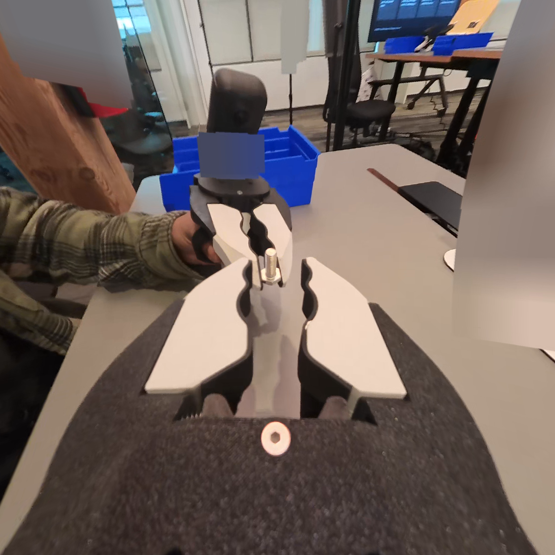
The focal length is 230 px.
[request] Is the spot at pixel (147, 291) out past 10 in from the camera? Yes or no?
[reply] yes
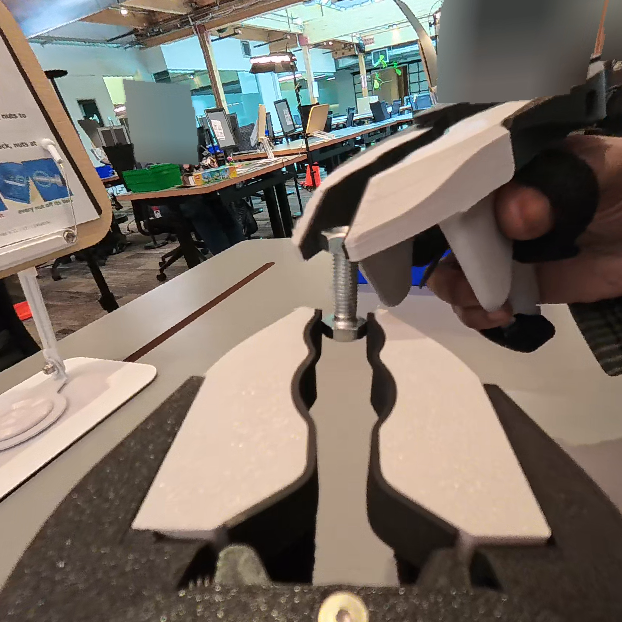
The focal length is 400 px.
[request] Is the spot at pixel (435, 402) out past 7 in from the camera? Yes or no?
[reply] no
